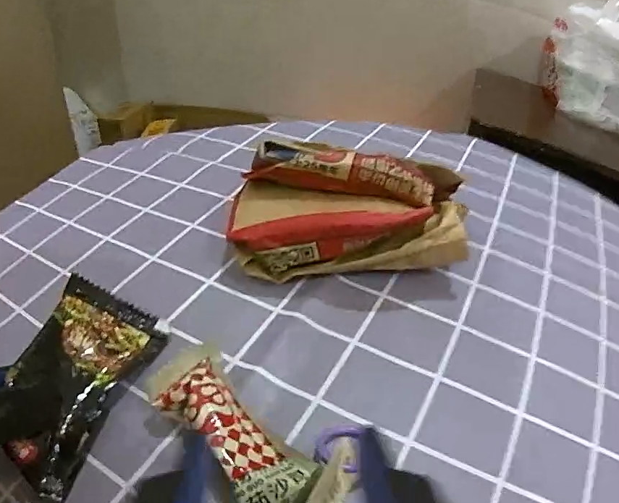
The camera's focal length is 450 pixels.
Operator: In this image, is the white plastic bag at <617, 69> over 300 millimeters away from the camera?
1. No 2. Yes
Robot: 2. Yes
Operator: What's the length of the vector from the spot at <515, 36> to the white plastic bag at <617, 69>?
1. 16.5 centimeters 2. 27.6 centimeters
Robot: 2. 27.6 centimeters
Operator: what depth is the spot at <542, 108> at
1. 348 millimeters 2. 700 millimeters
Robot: 2. 700 millimeters
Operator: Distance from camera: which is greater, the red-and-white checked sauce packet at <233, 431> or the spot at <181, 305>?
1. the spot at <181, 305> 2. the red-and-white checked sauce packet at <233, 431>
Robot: 1. the spot at <181, 305>
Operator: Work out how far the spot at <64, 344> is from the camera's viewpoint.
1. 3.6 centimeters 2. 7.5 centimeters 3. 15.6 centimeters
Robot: 3. 15.6 centimeters
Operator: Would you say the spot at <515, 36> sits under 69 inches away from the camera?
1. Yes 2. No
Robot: 1. Yes
